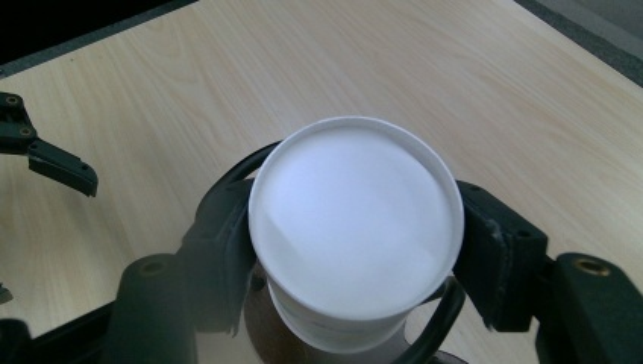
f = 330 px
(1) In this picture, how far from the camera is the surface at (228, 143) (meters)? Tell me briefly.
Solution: Looks like 0.285 m.
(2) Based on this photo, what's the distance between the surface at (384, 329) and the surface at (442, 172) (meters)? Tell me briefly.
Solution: roughly 0.043 m
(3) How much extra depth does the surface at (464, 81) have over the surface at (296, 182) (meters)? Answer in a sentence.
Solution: The surface at (464, 81) is 0.222 m farther back.
